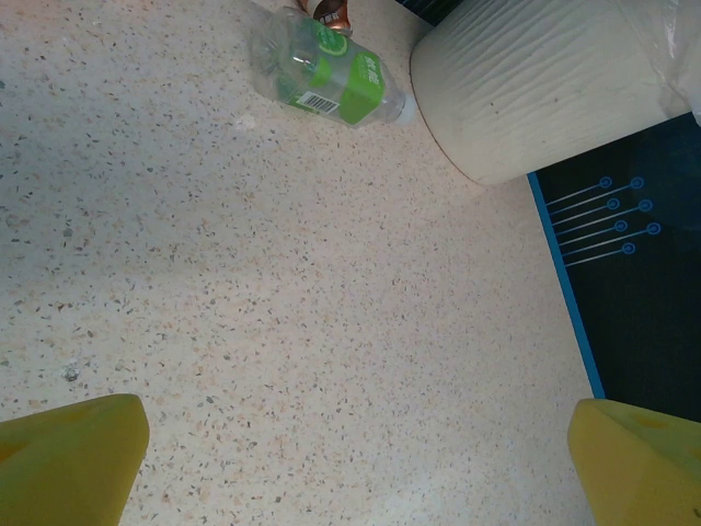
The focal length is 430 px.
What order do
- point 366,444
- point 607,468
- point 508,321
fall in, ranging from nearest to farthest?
point 607,468, point 366,444, point 508,321

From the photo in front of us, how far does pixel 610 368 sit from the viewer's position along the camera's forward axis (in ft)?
2.174

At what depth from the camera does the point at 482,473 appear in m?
0.389

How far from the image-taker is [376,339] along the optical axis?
349 millimetres

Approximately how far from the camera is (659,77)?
37.3cm

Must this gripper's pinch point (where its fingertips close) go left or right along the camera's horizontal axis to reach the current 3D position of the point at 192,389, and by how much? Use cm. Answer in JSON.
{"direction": "left", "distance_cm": 9.0}

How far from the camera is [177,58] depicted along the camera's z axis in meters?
0.297

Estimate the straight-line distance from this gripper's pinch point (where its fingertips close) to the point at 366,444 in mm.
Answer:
238

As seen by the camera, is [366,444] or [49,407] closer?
[49,407]

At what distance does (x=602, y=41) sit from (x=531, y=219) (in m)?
0.310

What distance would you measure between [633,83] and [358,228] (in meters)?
0.284

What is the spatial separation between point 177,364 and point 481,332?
0.325m

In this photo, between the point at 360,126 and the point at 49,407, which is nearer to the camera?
the point at 49,407

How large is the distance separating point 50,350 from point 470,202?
45.4cm

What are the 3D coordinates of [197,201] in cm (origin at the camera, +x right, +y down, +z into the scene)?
(-9.9, -4.0, 27.5)

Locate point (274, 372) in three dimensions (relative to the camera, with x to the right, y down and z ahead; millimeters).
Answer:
(-49, 71, 277)

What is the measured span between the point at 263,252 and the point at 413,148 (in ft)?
0.822

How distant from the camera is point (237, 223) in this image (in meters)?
0.291

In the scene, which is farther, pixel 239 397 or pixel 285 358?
pixel 285 358

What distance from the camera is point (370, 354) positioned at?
1.115 feet

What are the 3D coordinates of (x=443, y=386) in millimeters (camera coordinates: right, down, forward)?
(84, 113, 388)

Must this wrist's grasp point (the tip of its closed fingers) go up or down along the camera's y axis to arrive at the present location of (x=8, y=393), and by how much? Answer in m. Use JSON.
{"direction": "down", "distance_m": 0.024}

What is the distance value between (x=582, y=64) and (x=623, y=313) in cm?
42.4

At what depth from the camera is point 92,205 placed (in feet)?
0.759

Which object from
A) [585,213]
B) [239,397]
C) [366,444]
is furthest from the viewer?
[585,213]

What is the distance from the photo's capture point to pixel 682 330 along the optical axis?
599mm

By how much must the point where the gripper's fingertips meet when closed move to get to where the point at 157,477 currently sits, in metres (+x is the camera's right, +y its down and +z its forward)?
(-0.099, 0.075, 0.121)
